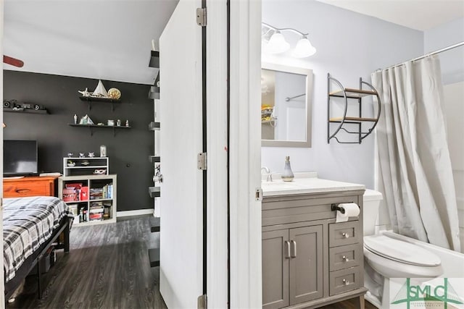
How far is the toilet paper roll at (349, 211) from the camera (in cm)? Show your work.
Edge pixels: (336, 212), (360, 212)
True size ≈ 15.0 cm
Size in pixels = 360 − 336 = 24 px
Focal length ≈ 250 px
Depth = focal length × true size ÷ size in pixels = 250 × 15.0 ÷ 24 = 156.2 cm
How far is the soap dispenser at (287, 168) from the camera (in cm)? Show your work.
Edge pixels: (289, 156), (284, 181)
True size ≈ 20.1 cm
Size in pixels = √((289 − 284)² + (181 − 156)²) = 25 px
Depth = focal length × true size ÷ size in pixels = 250 × 20.1 ÷ 25 = 201.0 cm
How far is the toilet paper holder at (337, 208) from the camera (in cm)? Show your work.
Edge pixels: (330, 206), (345, 210)
True size ≈ 9.4 cm
Size in pixels = √((345 − 330)² + (210 − 206)²) = 16 px
Depth = focal length × true size ÷ size in pixels = 250 × 9.4 ÷ 16 = 146.9 cm
